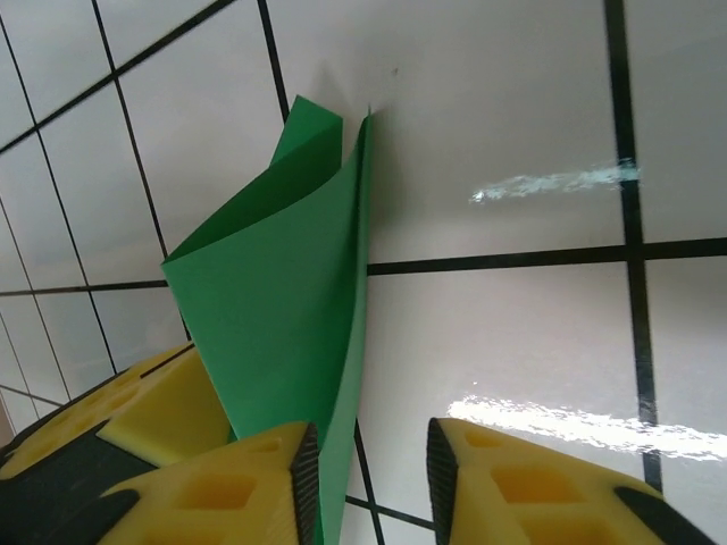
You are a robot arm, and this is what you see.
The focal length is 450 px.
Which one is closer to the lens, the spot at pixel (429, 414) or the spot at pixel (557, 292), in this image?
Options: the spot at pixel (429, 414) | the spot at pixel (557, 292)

the spot at pixel (557, 292)

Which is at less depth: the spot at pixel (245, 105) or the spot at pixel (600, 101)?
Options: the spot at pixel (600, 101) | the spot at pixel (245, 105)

the spot at pixel (600, 101)

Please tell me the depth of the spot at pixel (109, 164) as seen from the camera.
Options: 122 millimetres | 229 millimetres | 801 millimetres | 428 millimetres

229 millimetres

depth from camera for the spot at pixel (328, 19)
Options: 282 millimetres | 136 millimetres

136 millimetres

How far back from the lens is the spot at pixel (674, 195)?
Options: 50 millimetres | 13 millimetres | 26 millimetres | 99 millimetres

99 millimetres

